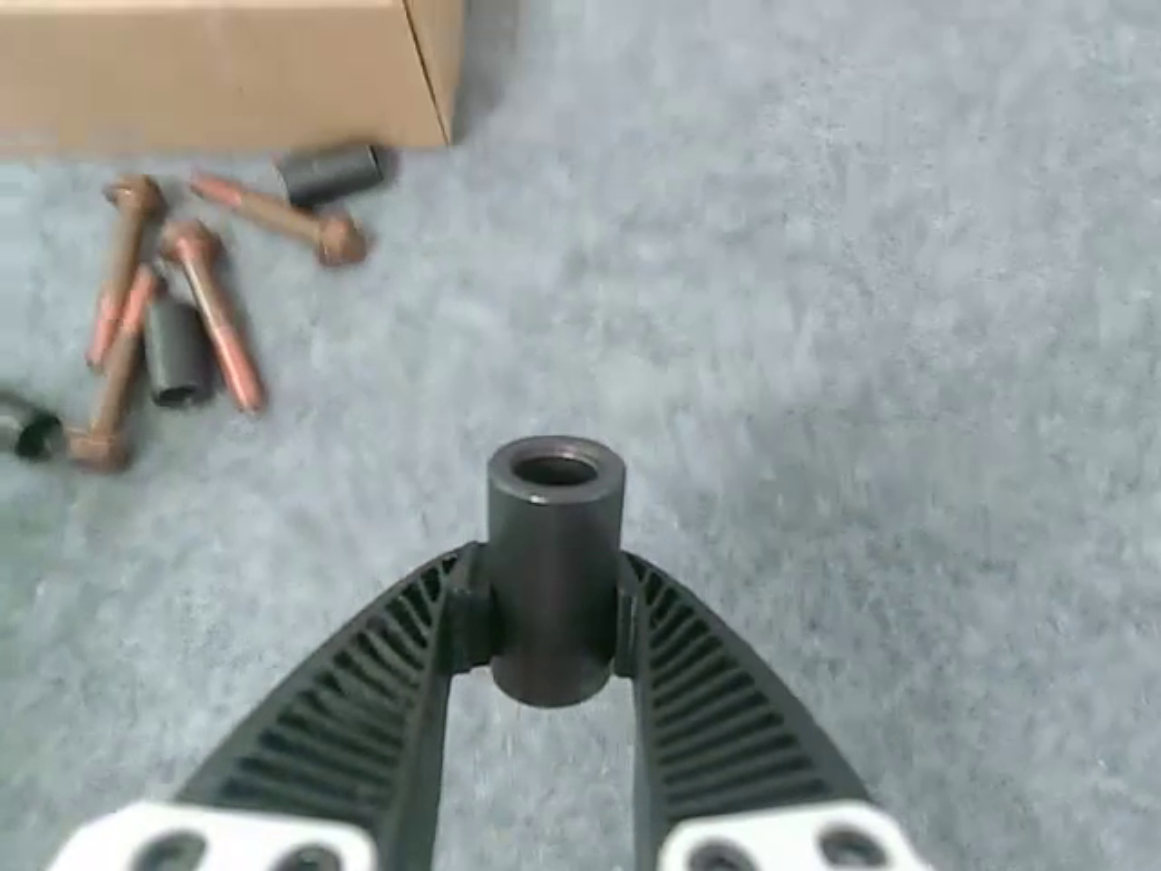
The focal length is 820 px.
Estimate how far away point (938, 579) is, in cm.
25.0
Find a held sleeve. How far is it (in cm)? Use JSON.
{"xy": [554, 547], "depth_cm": 11.3}
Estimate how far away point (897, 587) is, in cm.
24.9
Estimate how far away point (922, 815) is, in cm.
22.6
